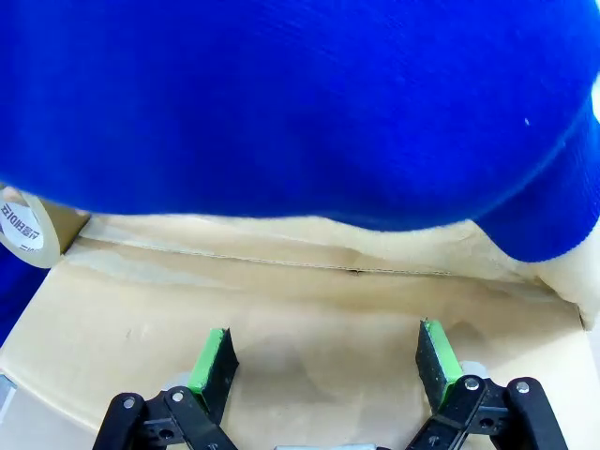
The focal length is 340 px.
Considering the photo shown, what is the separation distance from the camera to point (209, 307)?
297 mm

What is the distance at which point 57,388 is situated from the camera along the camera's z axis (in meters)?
0.233

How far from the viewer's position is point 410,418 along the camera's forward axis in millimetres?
209

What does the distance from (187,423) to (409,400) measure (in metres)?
0.176

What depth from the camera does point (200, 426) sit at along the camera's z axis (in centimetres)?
10.2

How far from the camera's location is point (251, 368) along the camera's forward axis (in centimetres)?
25.0

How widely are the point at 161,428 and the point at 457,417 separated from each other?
4.21 inches

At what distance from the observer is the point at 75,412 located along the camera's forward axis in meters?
0.219

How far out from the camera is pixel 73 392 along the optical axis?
0.232m

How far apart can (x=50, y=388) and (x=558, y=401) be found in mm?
445

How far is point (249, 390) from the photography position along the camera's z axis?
0.776ft

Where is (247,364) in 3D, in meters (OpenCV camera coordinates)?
(-0.042, 0.105, 0.253)

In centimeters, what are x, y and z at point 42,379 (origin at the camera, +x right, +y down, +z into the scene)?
(-24.9, 14.4, 23.9)

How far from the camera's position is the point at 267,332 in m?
0.274

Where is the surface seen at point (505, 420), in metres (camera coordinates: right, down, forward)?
(0.075, 0.069, 0.094)
